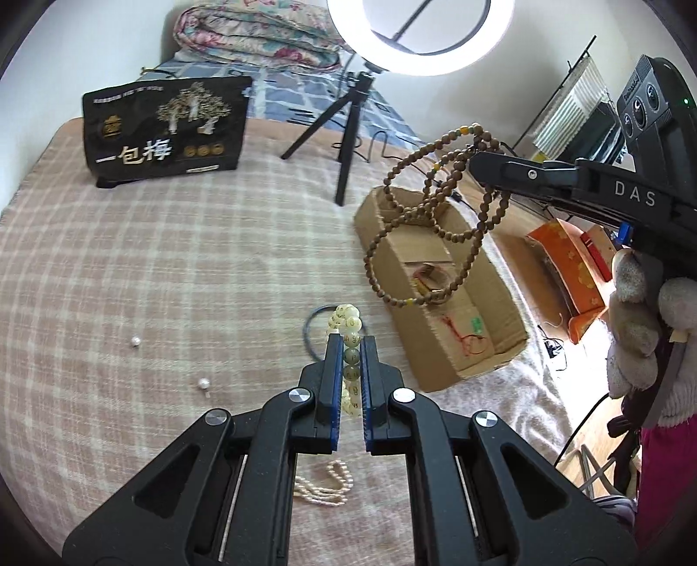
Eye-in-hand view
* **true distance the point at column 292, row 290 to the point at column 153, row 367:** 163 mm.
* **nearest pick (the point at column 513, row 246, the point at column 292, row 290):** The point at column 292, row 290.
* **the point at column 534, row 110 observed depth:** 1599 mm.
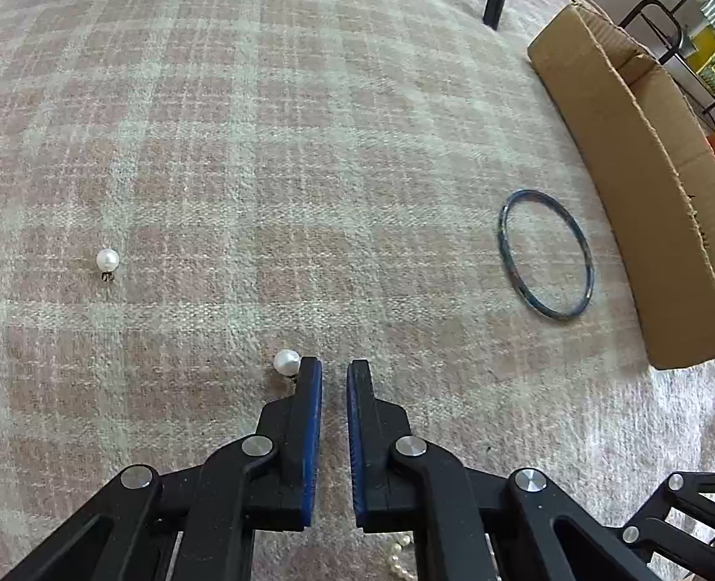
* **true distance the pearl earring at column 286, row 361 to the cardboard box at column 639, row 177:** 219 mm.
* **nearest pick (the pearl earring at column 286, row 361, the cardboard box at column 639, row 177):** The pearl earring.
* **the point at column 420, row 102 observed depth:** 189 mm.
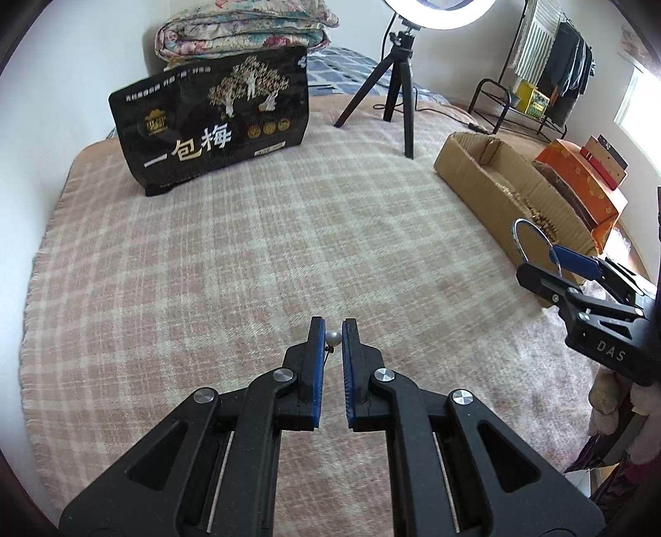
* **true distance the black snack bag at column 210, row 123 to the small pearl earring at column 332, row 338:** 268 mm.
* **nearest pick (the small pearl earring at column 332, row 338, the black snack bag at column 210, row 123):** The small pearl earring.
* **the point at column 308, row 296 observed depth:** 206 mm.
